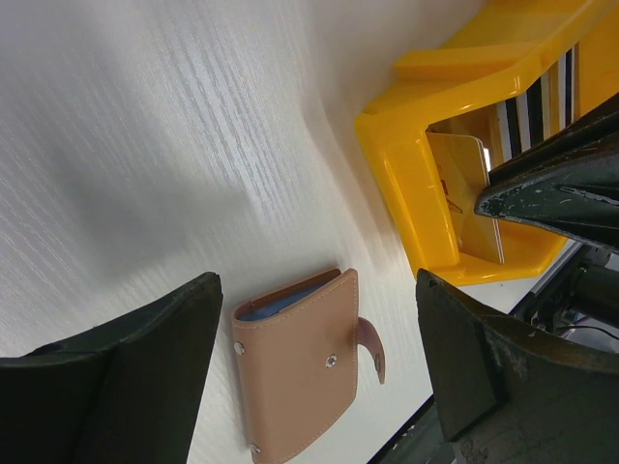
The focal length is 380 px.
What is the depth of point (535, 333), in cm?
8.5
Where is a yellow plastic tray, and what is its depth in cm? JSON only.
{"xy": [474, 70], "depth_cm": 16.4}
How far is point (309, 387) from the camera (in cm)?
21.7
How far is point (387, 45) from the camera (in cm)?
19.5
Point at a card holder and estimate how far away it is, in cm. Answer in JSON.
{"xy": [297, 333], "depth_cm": 19.6}
